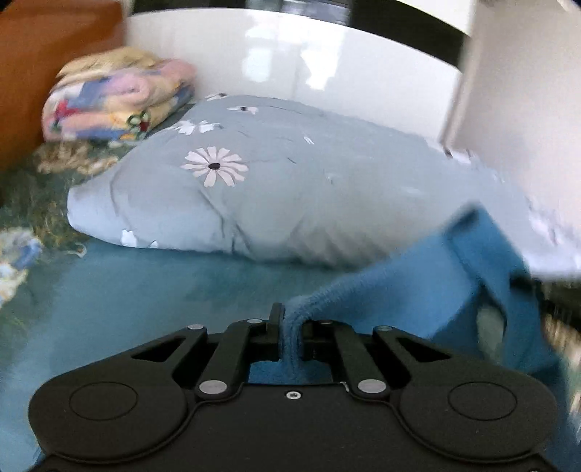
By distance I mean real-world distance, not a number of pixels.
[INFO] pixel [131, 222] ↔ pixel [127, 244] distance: 3.0 centimetres
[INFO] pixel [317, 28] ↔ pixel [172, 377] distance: 163.1 centimetres
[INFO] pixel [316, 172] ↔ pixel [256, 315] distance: 30.9 centimetres
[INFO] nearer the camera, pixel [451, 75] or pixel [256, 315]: pixel [256, 315]
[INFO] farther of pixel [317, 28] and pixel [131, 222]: pixel [317, 28]
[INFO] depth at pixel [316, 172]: 49.5 centimetres
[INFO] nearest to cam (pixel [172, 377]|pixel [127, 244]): pixel [172, 377]
